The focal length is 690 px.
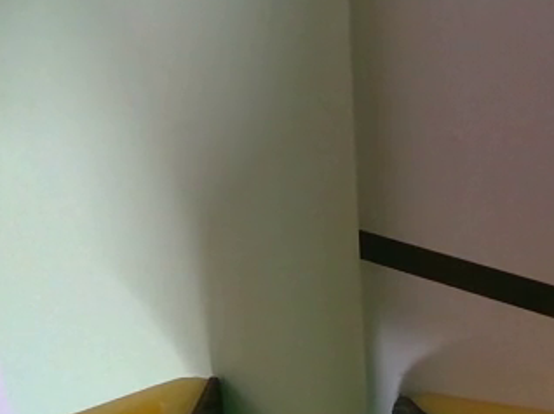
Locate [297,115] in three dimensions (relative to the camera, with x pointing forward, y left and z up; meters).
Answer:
(0.069, -0.002, 0.009)

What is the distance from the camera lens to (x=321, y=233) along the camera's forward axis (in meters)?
0.07

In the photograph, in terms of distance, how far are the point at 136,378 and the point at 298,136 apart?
0.06 m

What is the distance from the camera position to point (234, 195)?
3.09 inches

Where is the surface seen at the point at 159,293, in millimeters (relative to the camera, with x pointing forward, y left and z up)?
(96, 16, -12)

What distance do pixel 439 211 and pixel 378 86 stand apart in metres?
0.01

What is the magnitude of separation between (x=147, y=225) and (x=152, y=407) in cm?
2.3

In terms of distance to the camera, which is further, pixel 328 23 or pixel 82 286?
pixel 82 286

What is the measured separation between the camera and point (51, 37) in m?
0.08

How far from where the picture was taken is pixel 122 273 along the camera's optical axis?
0.10m

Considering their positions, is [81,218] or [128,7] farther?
[81,218]

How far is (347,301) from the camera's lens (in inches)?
3.10

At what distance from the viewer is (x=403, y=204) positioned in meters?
0.07

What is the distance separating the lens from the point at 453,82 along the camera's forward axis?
61mm

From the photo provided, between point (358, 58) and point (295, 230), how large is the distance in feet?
0.07

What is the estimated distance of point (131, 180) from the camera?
0.290 feet

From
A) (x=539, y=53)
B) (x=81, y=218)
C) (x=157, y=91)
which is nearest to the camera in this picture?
(x=539, y=53)

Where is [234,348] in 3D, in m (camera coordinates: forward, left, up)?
(0.092, 0.005, -0.018)

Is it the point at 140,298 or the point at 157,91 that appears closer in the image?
the point at 157,91

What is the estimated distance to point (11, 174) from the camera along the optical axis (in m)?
0.10

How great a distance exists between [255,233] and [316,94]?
0.066 feet

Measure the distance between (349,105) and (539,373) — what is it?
3.4 centimetres

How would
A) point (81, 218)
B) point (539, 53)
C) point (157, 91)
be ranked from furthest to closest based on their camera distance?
point (81, 218) → point (157, 91) → point (539, 53)
